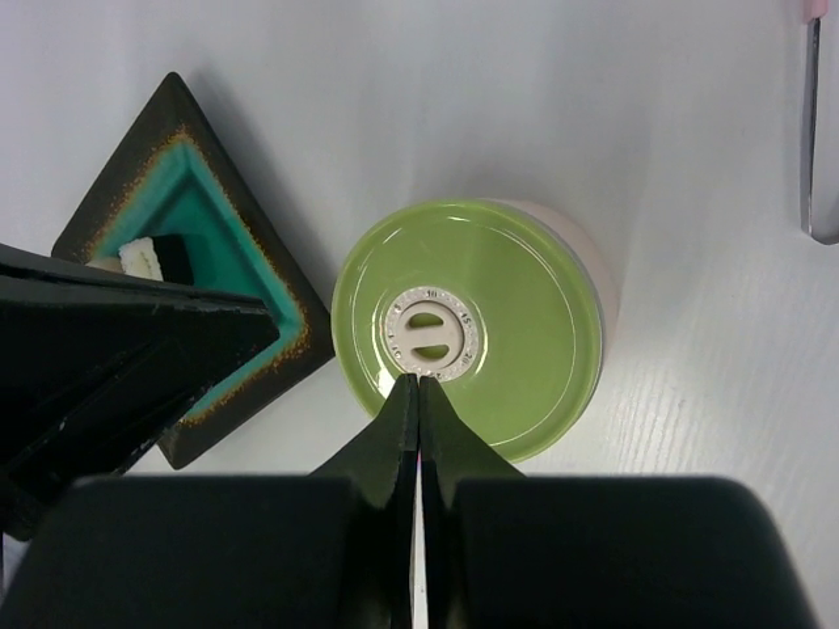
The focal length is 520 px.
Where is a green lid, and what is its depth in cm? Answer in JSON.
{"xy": [519, 379], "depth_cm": 20.7}
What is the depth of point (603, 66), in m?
0.23
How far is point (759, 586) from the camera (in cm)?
3.0
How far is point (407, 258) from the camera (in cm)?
21.5
